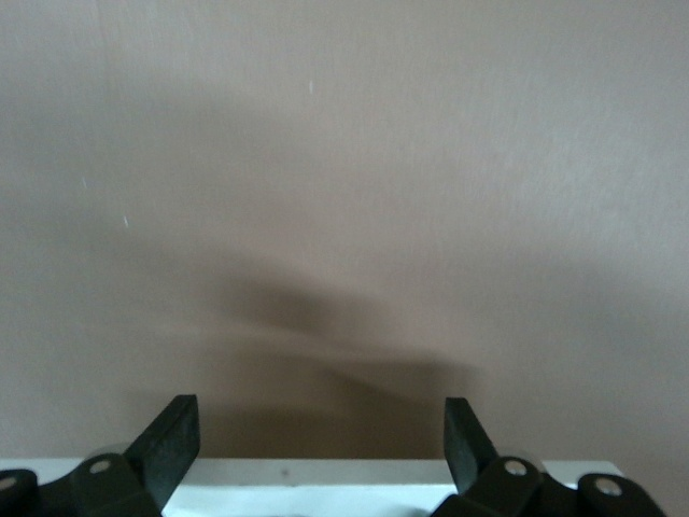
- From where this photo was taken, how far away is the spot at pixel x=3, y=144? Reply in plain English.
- Somewhere near 190 millimeters.
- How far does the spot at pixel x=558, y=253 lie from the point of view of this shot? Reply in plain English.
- About 209 millimeters from the camera.
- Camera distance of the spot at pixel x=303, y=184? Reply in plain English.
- Looks like 197 millimeters.
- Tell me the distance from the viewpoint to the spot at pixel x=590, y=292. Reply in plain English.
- 215 millimeters from the camera.
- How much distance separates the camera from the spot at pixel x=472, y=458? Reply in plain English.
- About 118 millimeters from the camera.
